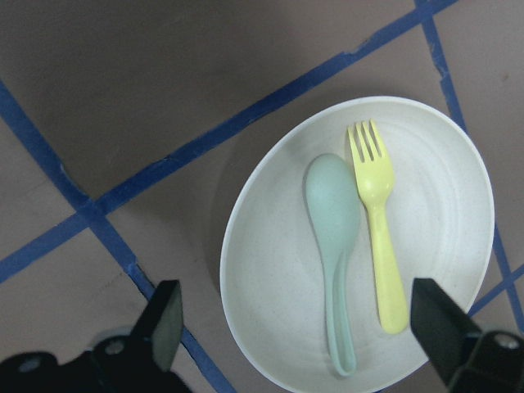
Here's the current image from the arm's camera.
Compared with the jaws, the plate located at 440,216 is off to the right.
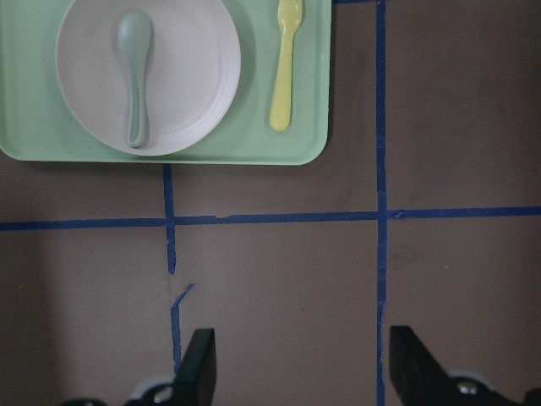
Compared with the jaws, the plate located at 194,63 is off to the left.
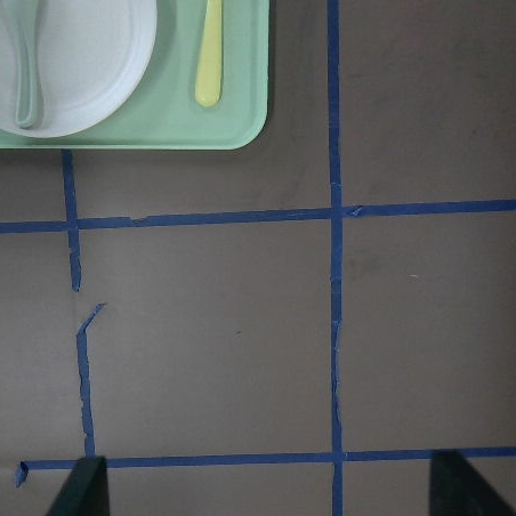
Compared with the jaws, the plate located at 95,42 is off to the left.
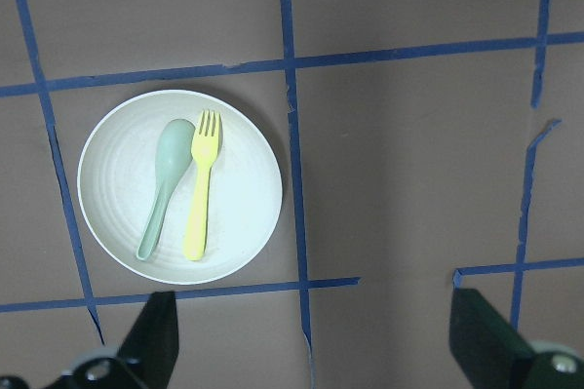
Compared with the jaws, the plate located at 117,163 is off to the left.
